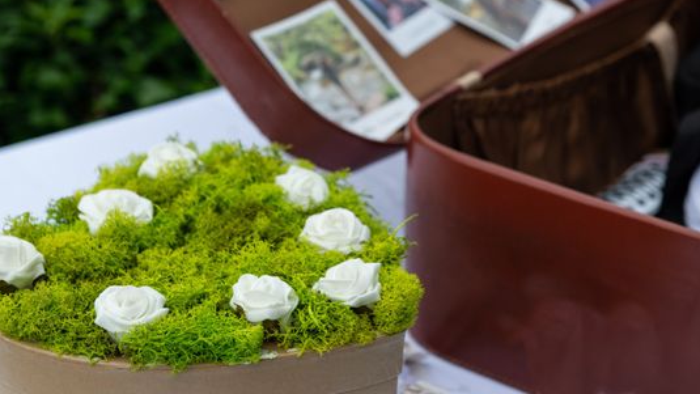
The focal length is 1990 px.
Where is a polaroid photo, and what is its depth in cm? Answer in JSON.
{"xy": [336, 71], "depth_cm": 124.4}
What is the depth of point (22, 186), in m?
1.210
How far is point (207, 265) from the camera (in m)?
0.956
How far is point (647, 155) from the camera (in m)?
1.334
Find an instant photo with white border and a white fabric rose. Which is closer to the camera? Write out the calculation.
Instant photo with white border: at (368, 121), depth ≈ 123.0 cm
White fabric rose: at (128, 309), depth ≈ 91.0 cm
Comparison: 91.0 < 123.0
Closer to the camera: white fabric rose
